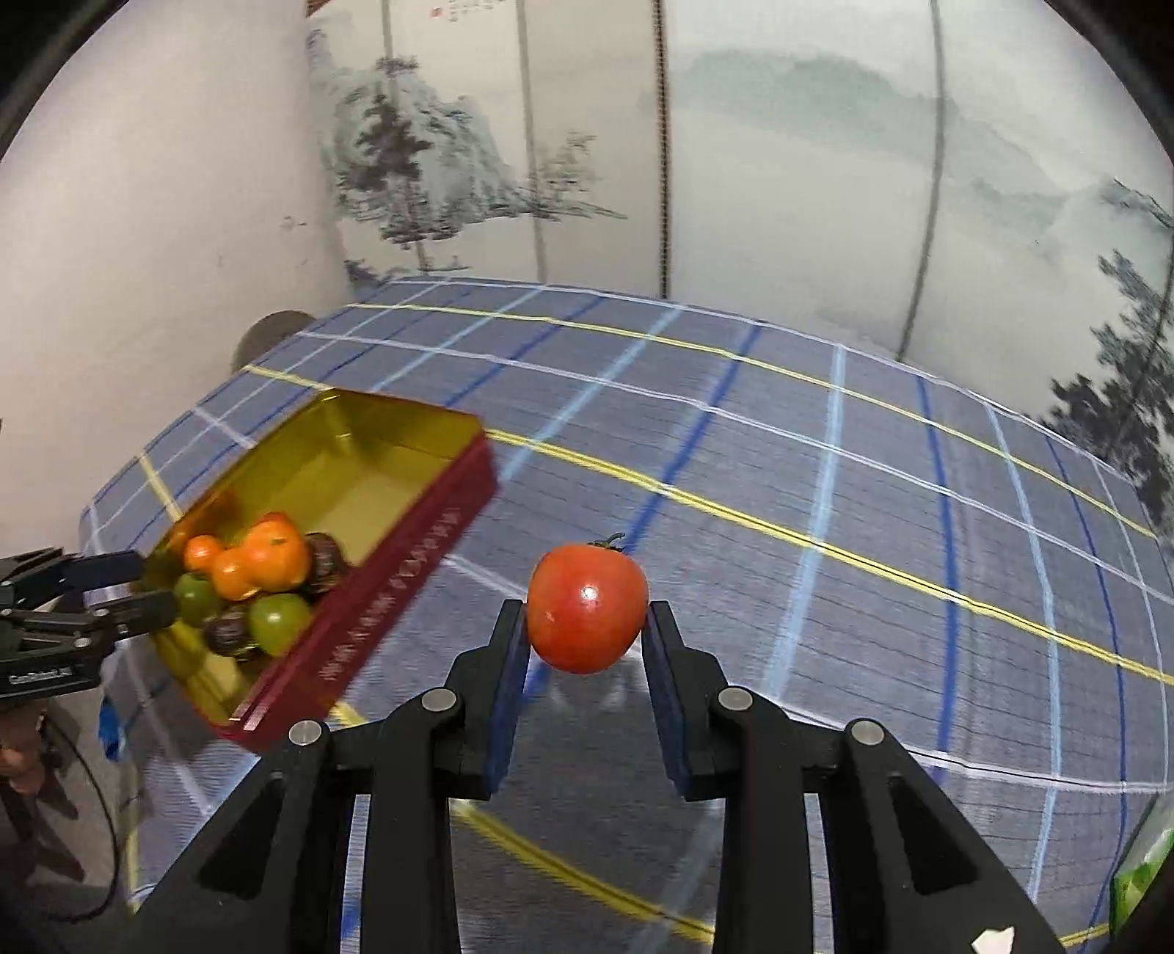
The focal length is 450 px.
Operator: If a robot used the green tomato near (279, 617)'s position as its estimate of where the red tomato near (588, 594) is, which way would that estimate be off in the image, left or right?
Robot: left
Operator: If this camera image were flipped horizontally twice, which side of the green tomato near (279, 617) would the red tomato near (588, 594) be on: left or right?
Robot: right
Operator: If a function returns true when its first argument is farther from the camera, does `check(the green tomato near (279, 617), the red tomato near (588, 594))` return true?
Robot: yes
